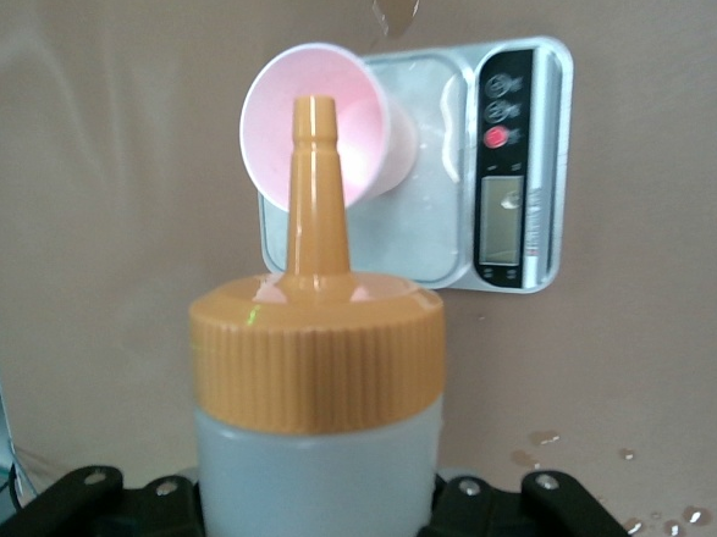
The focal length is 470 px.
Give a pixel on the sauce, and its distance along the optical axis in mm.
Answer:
(316, 397), 87 mm

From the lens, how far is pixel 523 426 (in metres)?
0.331

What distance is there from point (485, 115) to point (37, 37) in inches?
16.54

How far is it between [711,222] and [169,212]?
40.2cm

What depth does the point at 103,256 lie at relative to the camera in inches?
18.29

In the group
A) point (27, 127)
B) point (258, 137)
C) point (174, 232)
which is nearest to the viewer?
point (258, 137)

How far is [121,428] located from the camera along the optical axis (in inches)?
20.06

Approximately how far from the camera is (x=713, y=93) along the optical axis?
250 mm

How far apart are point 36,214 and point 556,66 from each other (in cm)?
50.1

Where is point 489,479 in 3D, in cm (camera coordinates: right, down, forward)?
(9.8, 15.8, 34.9)

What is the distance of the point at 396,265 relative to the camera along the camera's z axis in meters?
0.305

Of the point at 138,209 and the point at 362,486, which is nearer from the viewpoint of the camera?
the point at 362,486

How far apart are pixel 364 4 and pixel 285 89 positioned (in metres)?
0.135

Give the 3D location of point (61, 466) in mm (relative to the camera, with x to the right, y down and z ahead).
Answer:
(-355, 238, 570)

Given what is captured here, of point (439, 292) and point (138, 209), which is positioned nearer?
point (439, 292)

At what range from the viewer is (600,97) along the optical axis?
272mm

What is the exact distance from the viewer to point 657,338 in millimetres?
285

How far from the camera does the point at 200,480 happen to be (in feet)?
0.325
